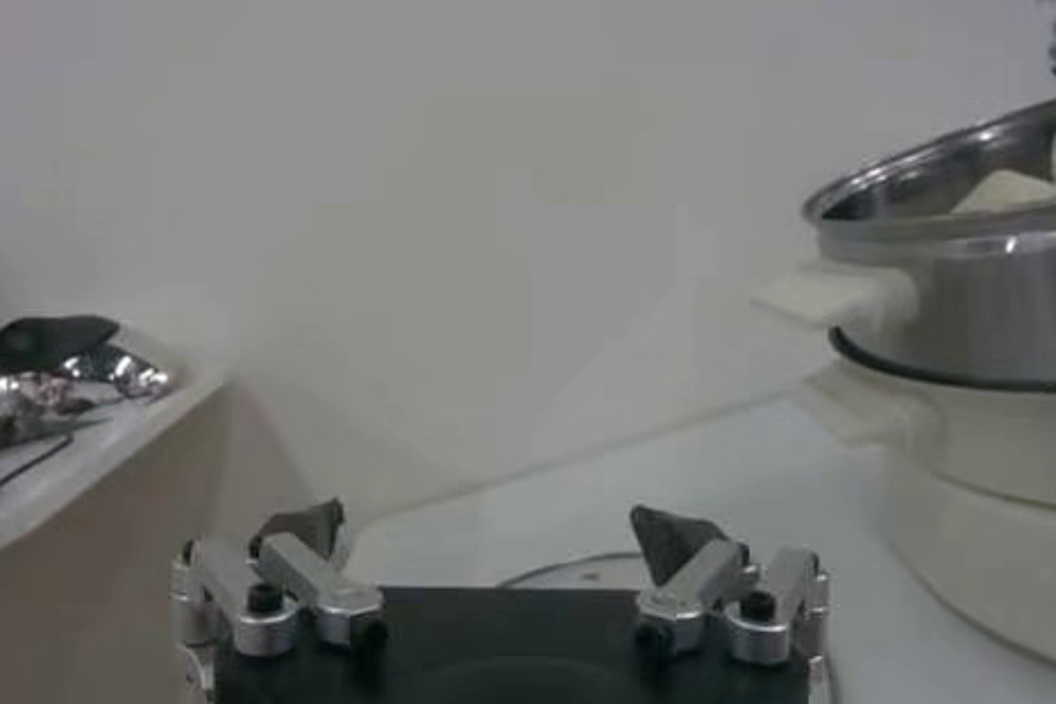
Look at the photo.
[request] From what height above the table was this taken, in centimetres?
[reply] 30.7
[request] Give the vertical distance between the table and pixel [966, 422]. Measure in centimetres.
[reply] 13.8
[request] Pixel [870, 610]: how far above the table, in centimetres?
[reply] 0.0
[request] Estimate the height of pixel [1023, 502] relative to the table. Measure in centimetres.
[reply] 10.1
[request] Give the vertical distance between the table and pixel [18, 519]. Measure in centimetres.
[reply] 20.4
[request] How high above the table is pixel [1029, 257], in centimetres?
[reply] 20.9
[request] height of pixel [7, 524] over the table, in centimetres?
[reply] 20.4
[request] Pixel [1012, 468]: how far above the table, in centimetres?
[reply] 11.9
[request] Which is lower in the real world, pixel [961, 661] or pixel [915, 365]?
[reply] pixel [961, 661]
